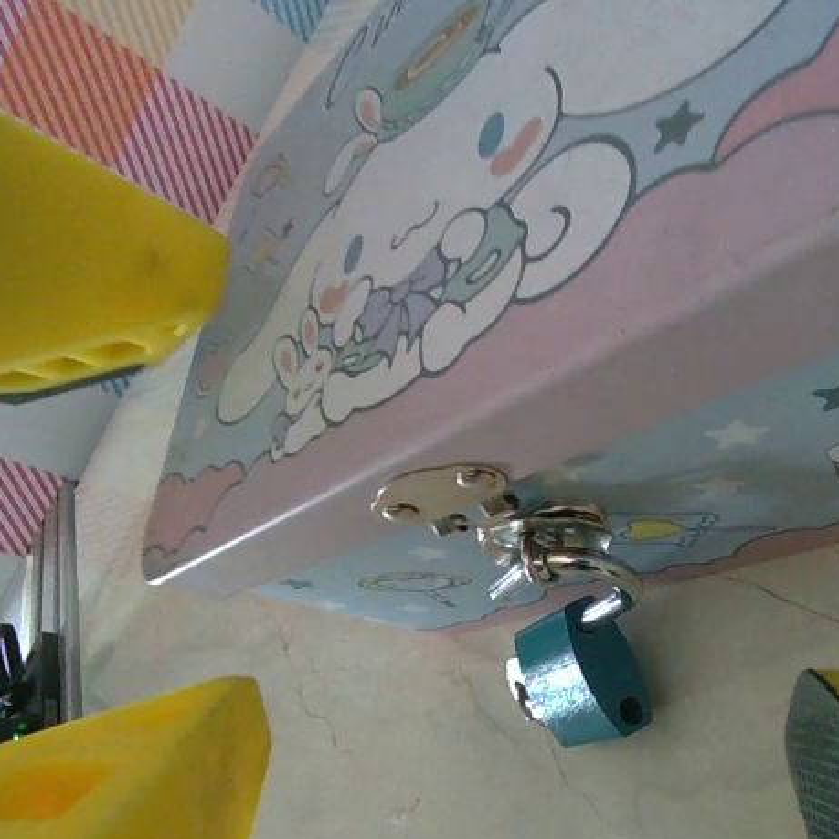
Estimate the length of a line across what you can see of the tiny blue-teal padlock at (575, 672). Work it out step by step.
Physical size ≈ 2.5 cm
Edges: (563, 609), (589, 743)
Size in the image = √((589 − 563)² + (743 − 609)²) = 136 px
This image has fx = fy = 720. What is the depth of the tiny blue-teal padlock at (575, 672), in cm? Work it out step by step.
Distance = focal length × physical size / size in the image = 720 × 2.5 / 136 = 13.2 cm
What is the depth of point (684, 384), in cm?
7.5
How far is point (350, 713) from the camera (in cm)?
20.5
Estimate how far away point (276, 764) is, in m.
0.222
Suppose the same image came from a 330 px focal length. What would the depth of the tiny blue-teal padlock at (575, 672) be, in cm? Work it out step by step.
Distance = focal length × physical size / size in the image = 330 × 2.5 / 136 = 6.1 cm
